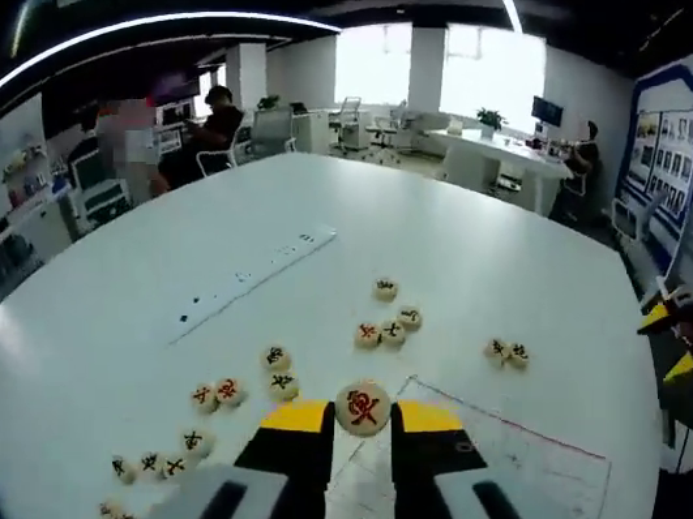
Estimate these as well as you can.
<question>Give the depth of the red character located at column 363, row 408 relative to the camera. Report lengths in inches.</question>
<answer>About 4.1 in.</answer>
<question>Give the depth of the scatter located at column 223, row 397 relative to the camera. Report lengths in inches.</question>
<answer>About 7.9 in.</answer>
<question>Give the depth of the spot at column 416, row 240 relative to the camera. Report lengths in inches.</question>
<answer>About 17.3 in.</answer>
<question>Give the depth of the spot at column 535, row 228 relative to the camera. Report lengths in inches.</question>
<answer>About 20.1 in.</answer>
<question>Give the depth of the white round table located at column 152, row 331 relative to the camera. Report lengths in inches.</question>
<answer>About 10.5 in.</answer>
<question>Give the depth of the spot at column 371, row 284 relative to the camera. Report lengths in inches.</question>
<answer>About 13.6 in.</answer>
